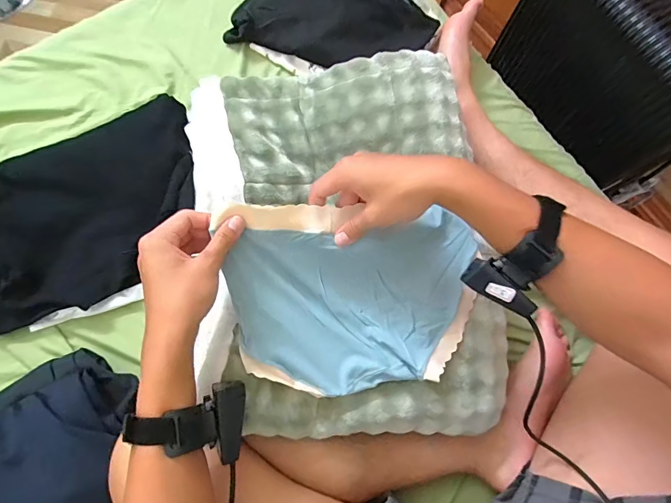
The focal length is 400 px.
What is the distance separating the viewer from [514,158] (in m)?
0.632

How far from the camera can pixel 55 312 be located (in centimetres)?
62.3

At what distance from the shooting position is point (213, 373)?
0.437 m

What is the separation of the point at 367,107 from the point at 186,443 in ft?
1.436

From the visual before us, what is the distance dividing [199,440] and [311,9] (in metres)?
0.677

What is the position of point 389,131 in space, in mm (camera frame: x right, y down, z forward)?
(71, -160, 532)

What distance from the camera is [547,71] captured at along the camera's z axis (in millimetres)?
826

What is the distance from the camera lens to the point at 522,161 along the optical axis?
2.050ft

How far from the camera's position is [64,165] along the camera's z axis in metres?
0.647

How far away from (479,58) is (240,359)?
719 mm

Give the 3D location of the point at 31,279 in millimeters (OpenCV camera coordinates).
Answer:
(-468, 43, 620)

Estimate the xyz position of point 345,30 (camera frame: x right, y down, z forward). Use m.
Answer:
(0.017, -0.379, 0.685)

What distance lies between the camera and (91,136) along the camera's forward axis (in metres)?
0.660

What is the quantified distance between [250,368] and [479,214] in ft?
0.936

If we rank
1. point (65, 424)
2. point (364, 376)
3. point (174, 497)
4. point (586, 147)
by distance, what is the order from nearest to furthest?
point (174, 497) < point (364, 376) < point (65, 424) < point (586, 147)

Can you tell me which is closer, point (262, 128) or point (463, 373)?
point (463, 373)

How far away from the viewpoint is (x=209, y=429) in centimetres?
37.3

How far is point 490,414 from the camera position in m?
0.505

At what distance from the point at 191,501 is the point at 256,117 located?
0.454 meters

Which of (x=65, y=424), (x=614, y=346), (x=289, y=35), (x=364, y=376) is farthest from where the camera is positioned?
(x=289, y=35)

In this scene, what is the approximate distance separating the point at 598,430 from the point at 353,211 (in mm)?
383

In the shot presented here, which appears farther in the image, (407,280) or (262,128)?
(262,128)

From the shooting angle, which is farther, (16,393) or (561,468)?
(16,393)
